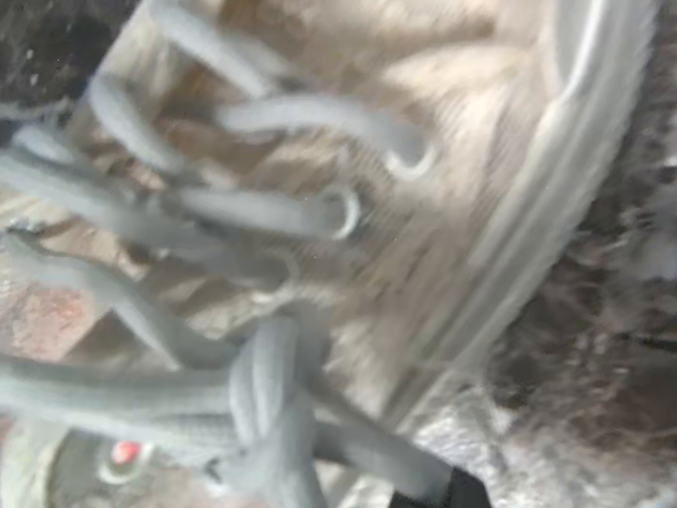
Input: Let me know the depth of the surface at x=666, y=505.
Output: The camera is 5.7 in from the surface at x=666, y=505.
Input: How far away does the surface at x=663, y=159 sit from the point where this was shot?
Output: The camera is 5.5 in from the surface at x=663, y=159.
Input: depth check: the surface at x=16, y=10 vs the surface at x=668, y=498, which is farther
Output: That would be the surface at x=16, y=10.
